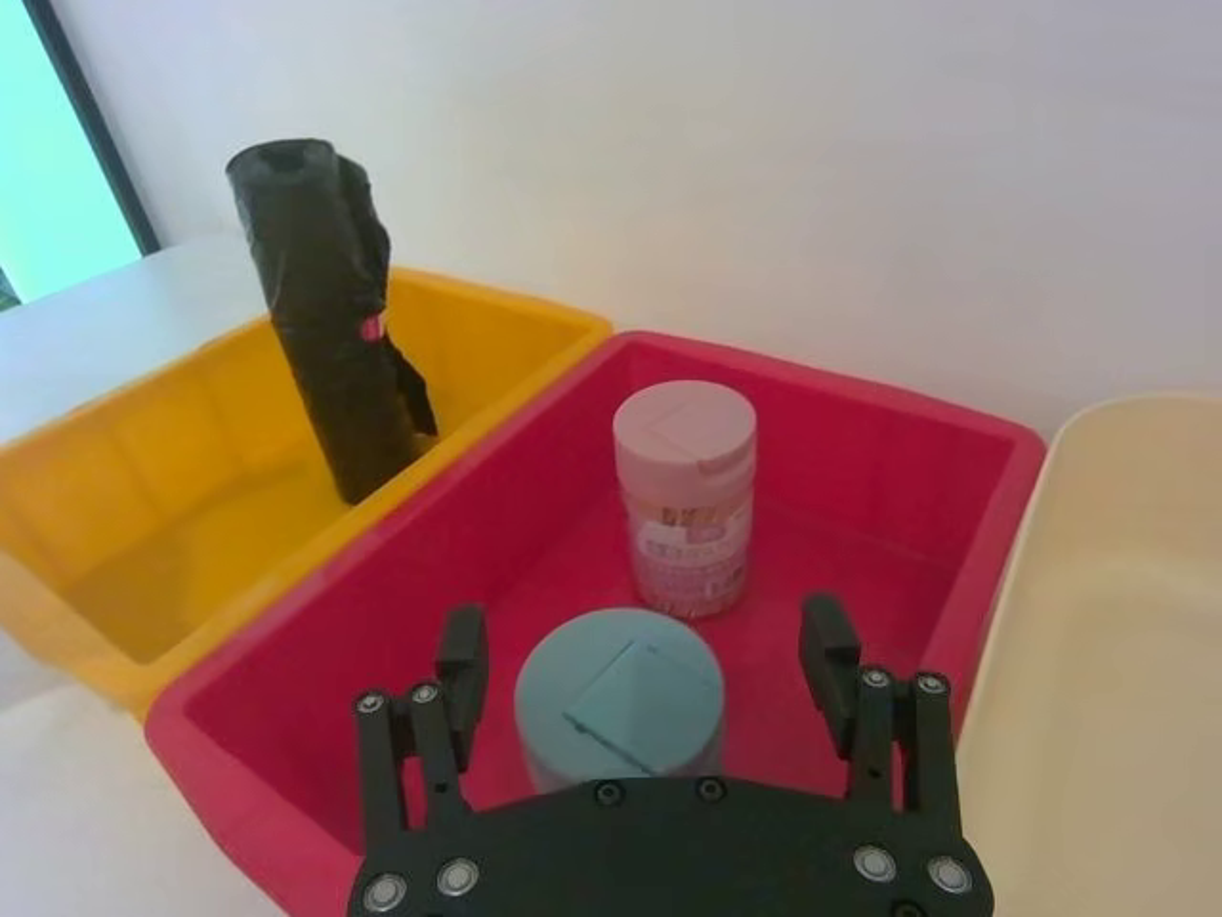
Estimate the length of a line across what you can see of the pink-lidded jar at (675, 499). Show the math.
Physical span ~ 4.5 cm
Edges: (623, 499), (753, 499)
Span in the image = 753 - 623 = 130 px
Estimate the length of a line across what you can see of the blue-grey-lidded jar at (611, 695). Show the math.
Physical span ~ 4.8 cm
Edges: (516, 706), (723, 683)
Span in the image = sqrt((723 - 516)**2 + (706 - 683)**2) = 208 px
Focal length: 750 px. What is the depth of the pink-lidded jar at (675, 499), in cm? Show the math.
Distance from the camera = focal length * physical span / span in the image = 750 * 4.5 / 130 = 26.0 cm
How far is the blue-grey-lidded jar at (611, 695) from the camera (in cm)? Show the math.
Distance from the camera = focal length * physical span / span in the image = 750 * 4.8 / 208 = 17.3 cm
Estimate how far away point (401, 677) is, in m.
0.27
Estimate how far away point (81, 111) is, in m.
0.70
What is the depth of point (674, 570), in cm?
27.4
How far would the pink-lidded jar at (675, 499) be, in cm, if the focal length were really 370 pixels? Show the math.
Distance from the camera = focal length * physical span / span in the image = 370 * 4.5 / 130 = 12.8 cm
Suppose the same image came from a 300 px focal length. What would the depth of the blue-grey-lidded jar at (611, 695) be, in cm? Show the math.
Distance from the camera = focal length * physical span / span in the image = 300 * 4.8 / 208 = 6.9 cm
